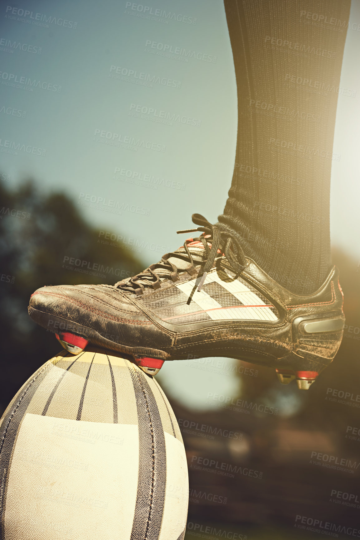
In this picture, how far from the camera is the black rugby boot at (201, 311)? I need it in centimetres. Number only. 34.1
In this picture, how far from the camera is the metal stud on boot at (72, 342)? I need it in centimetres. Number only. 30.8
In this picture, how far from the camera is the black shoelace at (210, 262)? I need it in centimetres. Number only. 35.2
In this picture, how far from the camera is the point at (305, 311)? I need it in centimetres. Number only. 36.7
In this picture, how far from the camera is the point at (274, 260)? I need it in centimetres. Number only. 37.3
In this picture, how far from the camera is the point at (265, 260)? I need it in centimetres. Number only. 37.3
